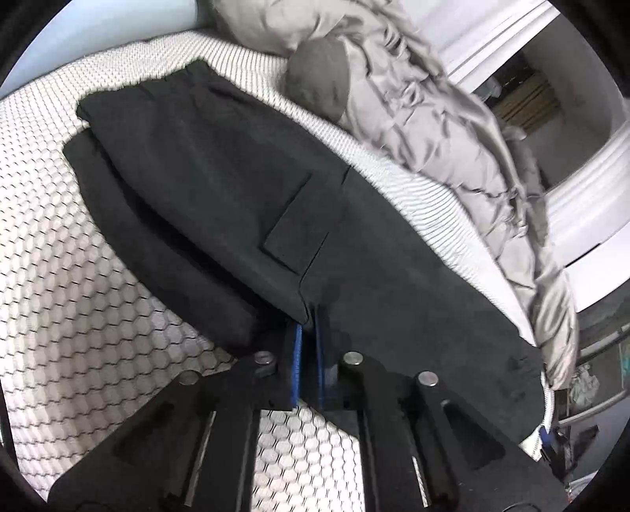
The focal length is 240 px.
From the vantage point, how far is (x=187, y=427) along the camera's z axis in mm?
48

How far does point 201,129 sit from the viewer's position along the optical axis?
0.497 ft

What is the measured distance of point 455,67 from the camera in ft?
3.653

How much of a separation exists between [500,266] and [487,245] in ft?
0.260

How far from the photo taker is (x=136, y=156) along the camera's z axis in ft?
0.388

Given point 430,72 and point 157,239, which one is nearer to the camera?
point 157,239

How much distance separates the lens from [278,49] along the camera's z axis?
0.334 m

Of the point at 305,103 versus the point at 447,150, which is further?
the point at 447,150

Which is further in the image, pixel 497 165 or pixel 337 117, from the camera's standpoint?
pixel 497 165

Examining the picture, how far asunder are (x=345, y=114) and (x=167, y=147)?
0.265 meters

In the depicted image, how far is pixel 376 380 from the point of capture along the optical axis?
69 millimetres

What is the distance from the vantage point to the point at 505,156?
48.3cm

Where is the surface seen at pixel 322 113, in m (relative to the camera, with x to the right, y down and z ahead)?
(0.019, -0.194, 0.308)

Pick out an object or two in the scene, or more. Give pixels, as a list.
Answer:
- black pants (221, 189)
- bed (58, 298)

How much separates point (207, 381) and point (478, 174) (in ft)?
2.131

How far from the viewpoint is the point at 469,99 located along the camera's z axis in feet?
1.547

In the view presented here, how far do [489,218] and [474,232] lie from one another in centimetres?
7.7

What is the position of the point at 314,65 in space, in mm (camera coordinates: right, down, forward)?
(8, -270, 281)
